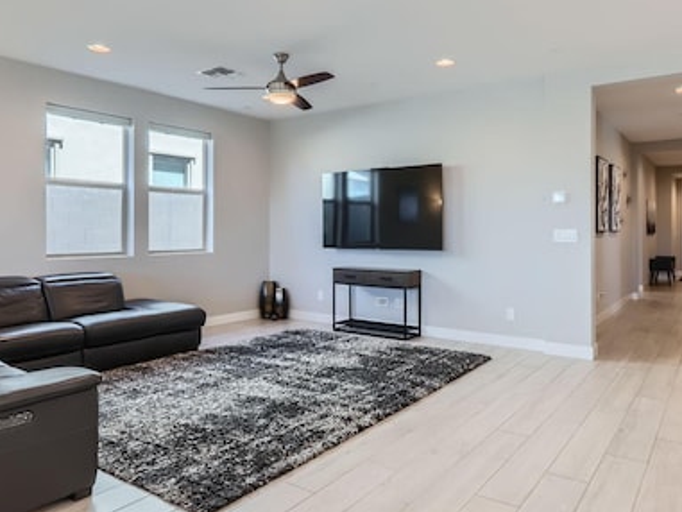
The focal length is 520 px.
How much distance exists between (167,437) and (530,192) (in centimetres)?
389

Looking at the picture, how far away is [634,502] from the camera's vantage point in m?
2.21

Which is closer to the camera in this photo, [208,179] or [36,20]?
[36,20]

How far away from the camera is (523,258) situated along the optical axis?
5142 mm

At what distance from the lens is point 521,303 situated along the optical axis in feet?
17.0

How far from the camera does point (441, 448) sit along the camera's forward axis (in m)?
2.83

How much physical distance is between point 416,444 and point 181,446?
1.27 m

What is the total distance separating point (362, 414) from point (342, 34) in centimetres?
281

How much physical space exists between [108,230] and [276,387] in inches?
115

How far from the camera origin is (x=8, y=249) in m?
4.89

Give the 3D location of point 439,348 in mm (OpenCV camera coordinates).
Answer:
(989, 912, 5132)

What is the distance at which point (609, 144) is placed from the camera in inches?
261

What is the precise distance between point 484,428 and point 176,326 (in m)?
3.04

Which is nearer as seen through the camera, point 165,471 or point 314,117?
point 165,471

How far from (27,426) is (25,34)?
3.37 metres

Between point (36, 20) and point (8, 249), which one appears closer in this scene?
point (36, 20)

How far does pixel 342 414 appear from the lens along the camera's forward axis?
10.9 ft

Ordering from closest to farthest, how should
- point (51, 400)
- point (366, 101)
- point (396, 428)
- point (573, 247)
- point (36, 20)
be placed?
point (51, 400), point (396, 428), point (36, 20), point (573, 247), point (366, 101)

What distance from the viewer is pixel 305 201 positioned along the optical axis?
22.6 ft

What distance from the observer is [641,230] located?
937 centimetres

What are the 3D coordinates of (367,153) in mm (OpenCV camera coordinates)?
(342, -1249, 6294)

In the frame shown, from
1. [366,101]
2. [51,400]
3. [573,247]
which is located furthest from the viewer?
[366,101]

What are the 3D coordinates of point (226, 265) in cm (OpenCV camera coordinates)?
(-143, 12, 671)
